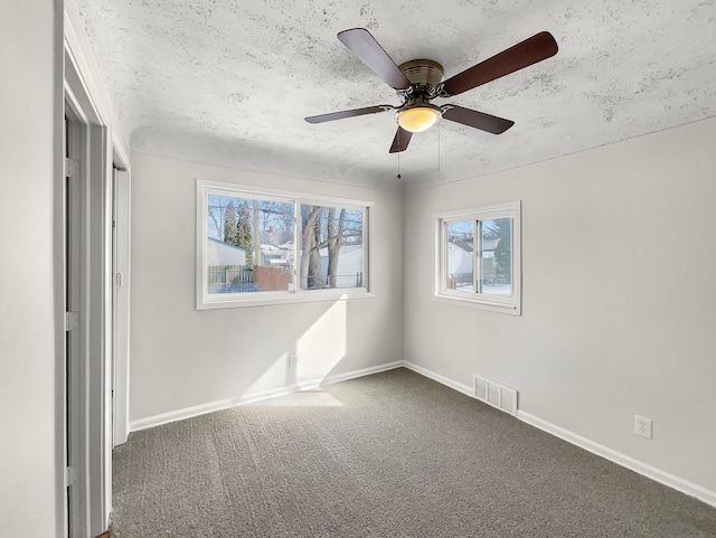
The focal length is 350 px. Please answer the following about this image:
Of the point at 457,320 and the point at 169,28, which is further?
the point at 457,320

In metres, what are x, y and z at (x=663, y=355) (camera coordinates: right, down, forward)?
(2.00, 0.56, 2.27)

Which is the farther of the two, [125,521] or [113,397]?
[113,397]

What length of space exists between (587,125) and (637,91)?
0.45m

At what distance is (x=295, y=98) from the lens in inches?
87.5

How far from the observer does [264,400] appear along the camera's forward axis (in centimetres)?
341

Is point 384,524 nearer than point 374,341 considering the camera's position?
Yes

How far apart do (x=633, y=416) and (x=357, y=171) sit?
322 centimetres

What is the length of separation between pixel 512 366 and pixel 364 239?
2.12m

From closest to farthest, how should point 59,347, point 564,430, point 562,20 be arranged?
point 59,347
point 562,20
point 564,430

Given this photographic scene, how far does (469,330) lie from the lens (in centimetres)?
361

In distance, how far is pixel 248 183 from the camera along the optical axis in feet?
10.9

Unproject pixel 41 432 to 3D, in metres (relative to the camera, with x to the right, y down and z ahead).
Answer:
(-0.77, 0.40, 0.85)

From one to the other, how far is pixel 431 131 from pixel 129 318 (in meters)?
2.82

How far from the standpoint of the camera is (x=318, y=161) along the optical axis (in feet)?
11.7

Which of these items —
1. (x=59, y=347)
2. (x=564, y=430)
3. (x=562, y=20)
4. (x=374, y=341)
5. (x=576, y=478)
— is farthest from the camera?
(x=374, y=341)

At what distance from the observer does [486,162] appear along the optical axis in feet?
10.9

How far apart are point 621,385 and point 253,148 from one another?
3480 mm

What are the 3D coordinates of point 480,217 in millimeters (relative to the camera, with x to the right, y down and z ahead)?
(1253, -526, 3553)

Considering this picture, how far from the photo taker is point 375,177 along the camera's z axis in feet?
13.4

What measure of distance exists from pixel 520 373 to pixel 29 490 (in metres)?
3.24

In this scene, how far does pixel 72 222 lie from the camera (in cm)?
168

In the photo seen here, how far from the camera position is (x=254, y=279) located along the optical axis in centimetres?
347
